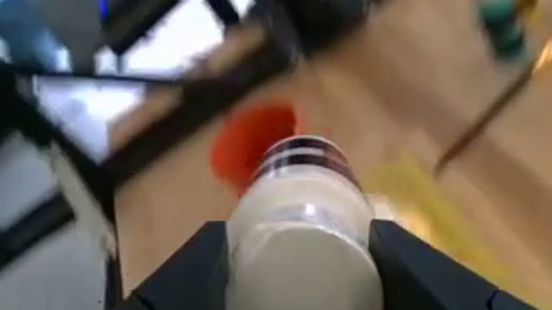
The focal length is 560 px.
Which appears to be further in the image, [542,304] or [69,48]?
[69,48]

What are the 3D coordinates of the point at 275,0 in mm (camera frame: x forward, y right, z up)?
(685, -2, 192)

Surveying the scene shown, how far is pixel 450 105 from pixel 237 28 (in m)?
0.425

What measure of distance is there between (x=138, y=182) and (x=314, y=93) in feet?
0.893

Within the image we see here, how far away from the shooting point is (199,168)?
0.697 m

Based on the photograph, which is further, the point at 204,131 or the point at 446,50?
the point at 204,131

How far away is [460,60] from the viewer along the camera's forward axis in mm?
579

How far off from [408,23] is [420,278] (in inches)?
24.62

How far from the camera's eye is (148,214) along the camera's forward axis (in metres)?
0.692

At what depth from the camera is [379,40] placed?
67.3 centimetres

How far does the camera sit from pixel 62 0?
1.250m

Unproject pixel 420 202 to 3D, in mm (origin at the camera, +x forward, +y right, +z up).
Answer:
(473, 121, -40)

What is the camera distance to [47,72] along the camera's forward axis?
64.8 centimetres

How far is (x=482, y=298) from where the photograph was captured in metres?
0.072

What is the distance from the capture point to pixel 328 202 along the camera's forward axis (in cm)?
10.3

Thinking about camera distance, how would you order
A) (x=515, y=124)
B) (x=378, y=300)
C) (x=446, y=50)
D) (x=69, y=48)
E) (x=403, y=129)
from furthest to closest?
(x=69, y=48)
(x=446, y=50)
(x=403, y=129)
(x=515, y=124)
(x=378, y=300)

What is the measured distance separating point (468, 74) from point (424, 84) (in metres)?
0.045

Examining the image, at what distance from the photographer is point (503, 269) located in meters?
0.419

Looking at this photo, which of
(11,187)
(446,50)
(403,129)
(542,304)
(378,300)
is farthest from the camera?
(11,187)

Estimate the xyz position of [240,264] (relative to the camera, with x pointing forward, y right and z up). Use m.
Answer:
(0.092, -0.006, -0.018)

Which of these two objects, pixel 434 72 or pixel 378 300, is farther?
pixel 434 72

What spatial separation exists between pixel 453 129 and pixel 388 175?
10.6 cm

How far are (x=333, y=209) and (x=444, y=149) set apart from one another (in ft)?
1.442
